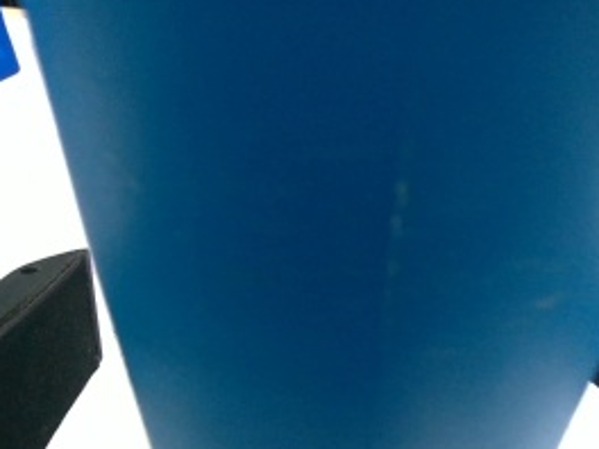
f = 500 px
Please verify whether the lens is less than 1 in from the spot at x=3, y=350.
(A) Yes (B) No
B
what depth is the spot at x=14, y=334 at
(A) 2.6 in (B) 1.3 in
A
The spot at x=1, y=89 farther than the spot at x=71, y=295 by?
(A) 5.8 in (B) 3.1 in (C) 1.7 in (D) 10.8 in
D
